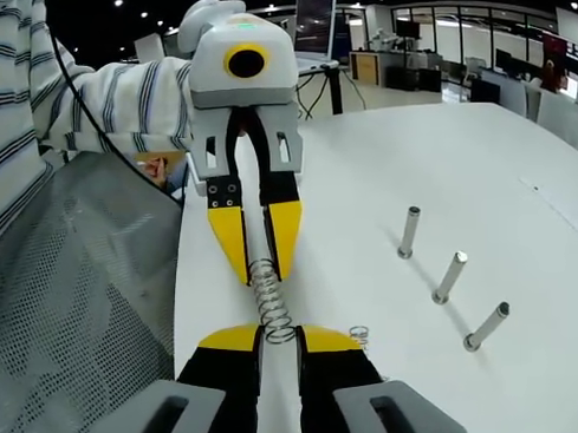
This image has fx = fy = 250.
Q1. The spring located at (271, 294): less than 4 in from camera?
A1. No

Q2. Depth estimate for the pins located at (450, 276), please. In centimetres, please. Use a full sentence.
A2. In this image, the depth of the pins located at (450, 276) is roughly 17 cm.

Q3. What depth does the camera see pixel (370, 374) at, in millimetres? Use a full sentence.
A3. Relative to the camera, pixel (370, 374) sits at a depth of 66 mm.

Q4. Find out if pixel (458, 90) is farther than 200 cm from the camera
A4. Yes

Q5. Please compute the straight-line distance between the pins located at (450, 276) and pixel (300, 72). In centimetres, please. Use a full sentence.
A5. In the real scene, the pins located at (450, 276) and pixel (300, 72) are separated by 54 cm, point to point.

